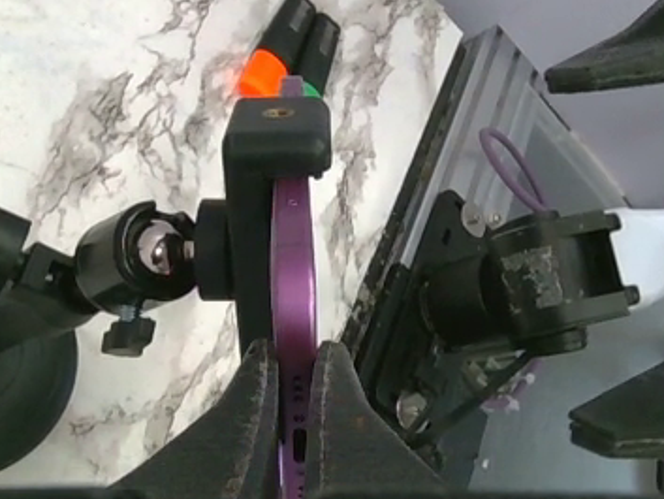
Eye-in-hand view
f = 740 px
<question>How far is the point at x=523, y=208 from where the picture was taken in millimetres?</question>
<answer>687 mm.</answer>
<question>Which is further into the scene, the point at x=283, y=422 or the point at x=648, y=403?</question>
<answer>The point at x=648, y=403.</answer>
<question>Pick the farther one: the point at x=600, y=479 or the point at x=567, y=290.</question>
<answer>The point at x=600, y=479.</answer>
<question>camera-to-point at x=76, y=155 minus camera-to-point at x=337, y=482 in millimetres?</question>
<answer>321 mm.</answer>
<question>Work out how far the point at x=523, y=208 is from the point at x=600, y=479. Use millimetres.</question>
<answer>254 mm.</answer>
